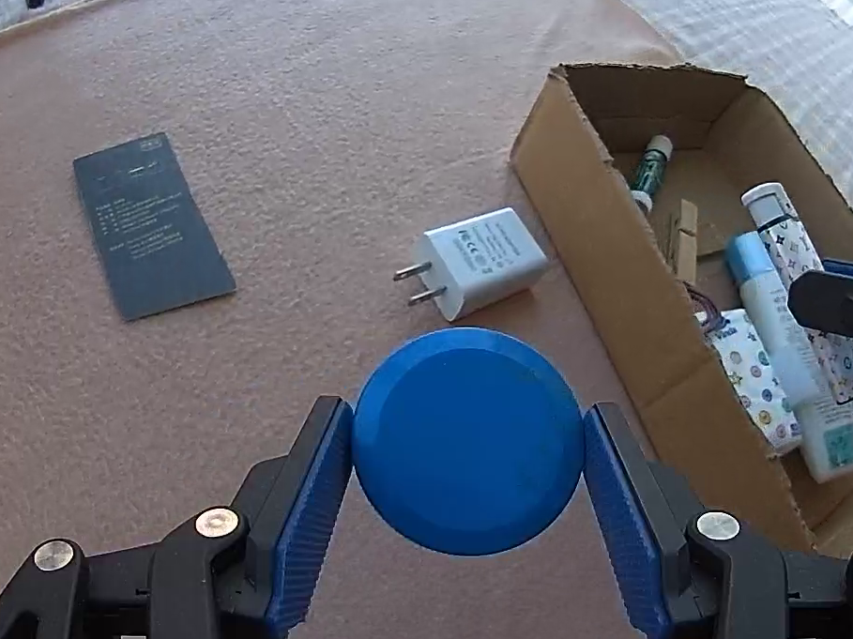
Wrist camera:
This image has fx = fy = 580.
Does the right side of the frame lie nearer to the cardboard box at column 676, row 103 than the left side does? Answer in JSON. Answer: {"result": "yes"}
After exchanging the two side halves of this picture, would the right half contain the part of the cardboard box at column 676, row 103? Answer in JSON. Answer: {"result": "no"}
